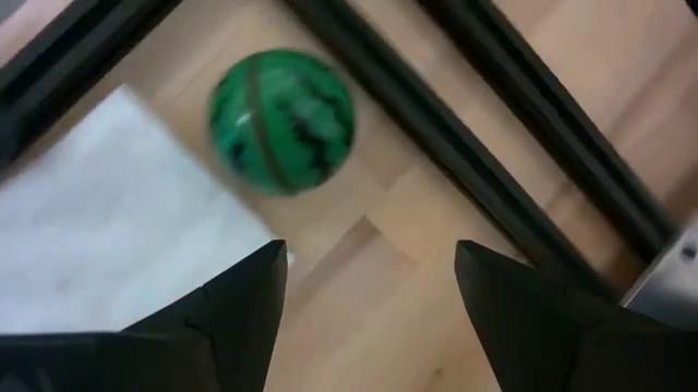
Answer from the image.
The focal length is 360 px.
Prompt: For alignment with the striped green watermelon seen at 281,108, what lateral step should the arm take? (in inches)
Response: 1.4 in to the left

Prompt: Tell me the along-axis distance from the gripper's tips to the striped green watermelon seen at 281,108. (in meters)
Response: 0.041 m

